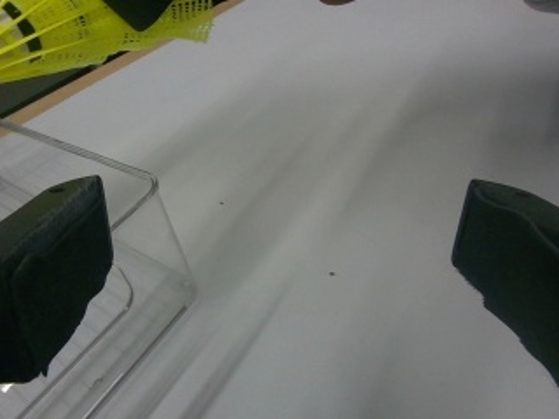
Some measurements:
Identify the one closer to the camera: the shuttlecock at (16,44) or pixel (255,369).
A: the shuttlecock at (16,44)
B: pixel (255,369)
A
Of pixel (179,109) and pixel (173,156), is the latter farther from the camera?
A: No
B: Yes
A
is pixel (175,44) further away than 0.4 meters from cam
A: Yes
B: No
A
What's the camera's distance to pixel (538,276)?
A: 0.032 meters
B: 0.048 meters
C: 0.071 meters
C
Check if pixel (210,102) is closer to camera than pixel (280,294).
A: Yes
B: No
B
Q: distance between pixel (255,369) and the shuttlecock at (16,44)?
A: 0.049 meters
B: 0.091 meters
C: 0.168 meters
C
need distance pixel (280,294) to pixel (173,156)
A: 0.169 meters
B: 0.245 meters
A
